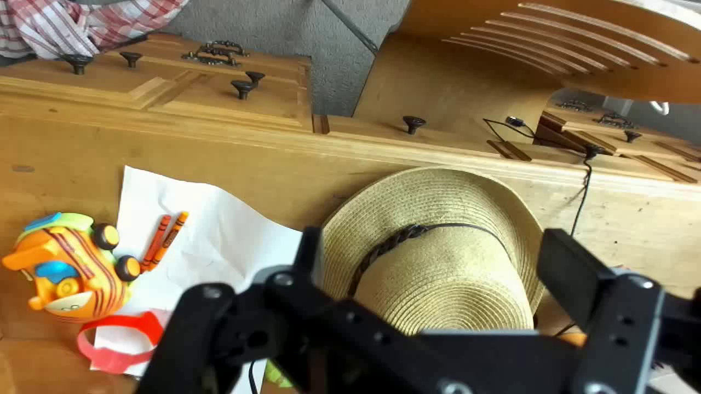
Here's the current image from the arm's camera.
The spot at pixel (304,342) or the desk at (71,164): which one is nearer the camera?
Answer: spot at pixel (304,342)
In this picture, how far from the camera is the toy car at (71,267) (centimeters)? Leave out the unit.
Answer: 38.7
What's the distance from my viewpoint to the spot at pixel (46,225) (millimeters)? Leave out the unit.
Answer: 386
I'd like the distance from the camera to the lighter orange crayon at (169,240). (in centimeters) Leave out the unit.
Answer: 44.2
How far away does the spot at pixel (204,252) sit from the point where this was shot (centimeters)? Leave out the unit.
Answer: 45.3
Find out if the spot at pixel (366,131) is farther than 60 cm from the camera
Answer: No
